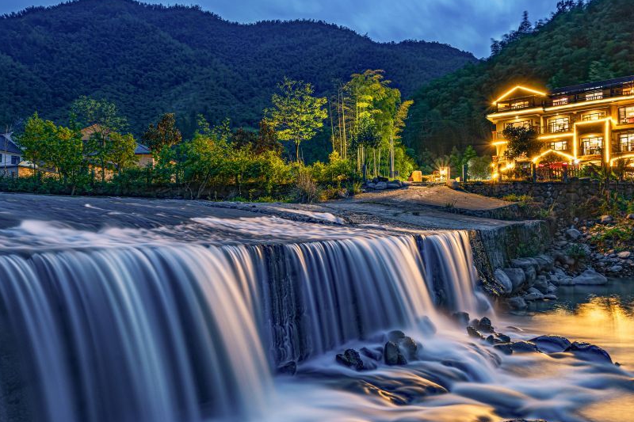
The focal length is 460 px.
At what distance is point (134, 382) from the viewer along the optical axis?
4.63 metres

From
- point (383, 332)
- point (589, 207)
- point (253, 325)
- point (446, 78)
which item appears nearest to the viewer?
point (253, 325)

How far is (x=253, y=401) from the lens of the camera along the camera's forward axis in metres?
5.37

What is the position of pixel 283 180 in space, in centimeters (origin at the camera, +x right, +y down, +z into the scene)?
(-169, -155, 2293)

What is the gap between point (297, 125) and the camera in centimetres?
3919

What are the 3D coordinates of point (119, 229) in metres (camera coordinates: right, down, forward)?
(-3.57, 0.33, 8.30)

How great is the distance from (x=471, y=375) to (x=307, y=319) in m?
2.58

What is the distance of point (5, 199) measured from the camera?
10.8 meters

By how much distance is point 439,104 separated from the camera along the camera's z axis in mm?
68932

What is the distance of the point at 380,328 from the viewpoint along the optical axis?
8.21m

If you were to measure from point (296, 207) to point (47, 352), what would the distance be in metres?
11.8

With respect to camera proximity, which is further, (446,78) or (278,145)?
(446,78)

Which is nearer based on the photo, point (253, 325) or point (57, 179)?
point (253, 325)

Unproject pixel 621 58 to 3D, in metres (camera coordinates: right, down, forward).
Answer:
(34.12, -17.04, 50.52)

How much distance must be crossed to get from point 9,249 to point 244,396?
317cm

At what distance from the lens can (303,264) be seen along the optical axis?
24.1 ft

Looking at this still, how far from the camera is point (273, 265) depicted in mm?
6828

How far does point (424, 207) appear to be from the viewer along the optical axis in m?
18.6

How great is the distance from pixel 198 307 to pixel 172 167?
19.8 meters

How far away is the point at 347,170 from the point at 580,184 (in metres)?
11.3

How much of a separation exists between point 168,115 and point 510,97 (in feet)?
109

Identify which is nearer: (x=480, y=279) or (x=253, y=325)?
(x=253, y=325)

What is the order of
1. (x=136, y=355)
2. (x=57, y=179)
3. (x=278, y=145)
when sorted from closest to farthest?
1. (x=136, y=355)
2. (x=57, y=179)
3. (x=278, y=145)
